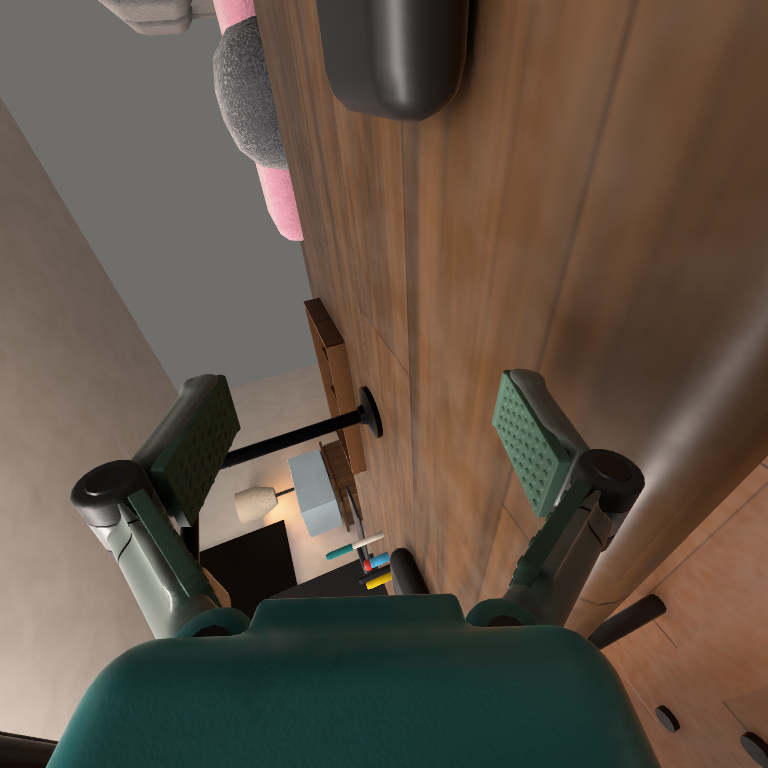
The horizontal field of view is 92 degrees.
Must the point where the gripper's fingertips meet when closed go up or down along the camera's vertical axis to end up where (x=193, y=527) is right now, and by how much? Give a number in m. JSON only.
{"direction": "down", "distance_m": 0.159}

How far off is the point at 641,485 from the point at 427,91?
15.0 centimetres

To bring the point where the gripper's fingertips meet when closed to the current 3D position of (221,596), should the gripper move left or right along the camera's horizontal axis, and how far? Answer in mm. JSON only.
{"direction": "left", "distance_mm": 158}

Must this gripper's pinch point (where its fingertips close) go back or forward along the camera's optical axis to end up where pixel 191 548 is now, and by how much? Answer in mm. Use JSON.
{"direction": "forward", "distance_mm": 265}

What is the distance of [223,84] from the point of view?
2.863ft

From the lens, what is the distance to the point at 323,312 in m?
0.675

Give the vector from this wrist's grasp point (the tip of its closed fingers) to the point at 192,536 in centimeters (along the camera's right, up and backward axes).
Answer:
(-20.8, -16.5, -27.6)

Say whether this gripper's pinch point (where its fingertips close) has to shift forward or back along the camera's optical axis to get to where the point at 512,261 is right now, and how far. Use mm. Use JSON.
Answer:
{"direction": "forward", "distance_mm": 20}

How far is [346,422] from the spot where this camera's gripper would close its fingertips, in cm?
40.0

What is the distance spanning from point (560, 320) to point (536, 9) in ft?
0.315

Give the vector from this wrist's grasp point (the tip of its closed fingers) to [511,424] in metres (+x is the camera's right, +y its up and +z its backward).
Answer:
(0.049, -0.008, 0.013)

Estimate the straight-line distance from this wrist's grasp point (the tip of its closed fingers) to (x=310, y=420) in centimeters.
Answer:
686.7

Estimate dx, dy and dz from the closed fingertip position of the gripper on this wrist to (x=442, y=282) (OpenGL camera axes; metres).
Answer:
(0.042, 0.066, -0.085)

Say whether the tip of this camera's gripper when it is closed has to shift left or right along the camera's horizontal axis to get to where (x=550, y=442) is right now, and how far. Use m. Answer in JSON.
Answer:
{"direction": "right", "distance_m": 0.051}

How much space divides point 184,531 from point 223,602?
93mm

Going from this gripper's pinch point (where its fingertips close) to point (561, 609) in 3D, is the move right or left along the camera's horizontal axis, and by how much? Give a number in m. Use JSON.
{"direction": "right", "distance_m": 0.041}

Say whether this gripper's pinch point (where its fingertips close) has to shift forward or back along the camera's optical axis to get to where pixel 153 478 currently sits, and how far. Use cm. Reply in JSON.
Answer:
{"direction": "back", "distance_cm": 3.8}

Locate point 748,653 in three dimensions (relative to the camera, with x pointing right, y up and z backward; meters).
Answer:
(0.943, -0.697, -0.955)

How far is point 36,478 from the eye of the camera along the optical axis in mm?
2960

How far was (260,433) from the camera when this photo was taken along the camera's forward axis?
6678 mm
